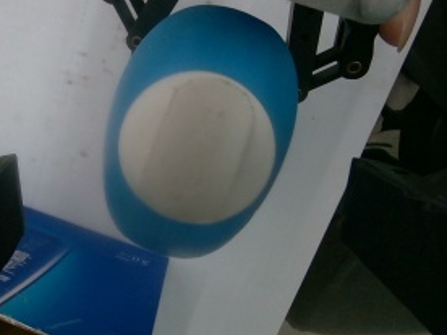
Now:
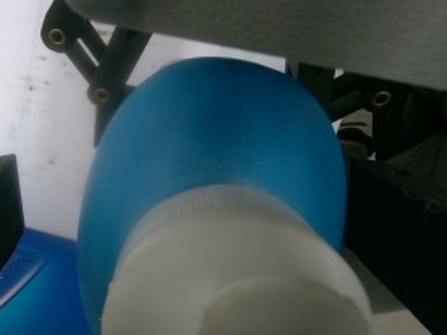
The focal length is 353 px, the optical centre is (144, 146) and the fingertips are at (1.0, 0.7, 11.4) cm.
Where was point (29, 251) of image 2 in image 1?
[57, 238]
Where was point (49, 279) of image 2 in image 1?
[75, 265]
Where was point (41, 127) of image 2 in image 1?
[75, 119]
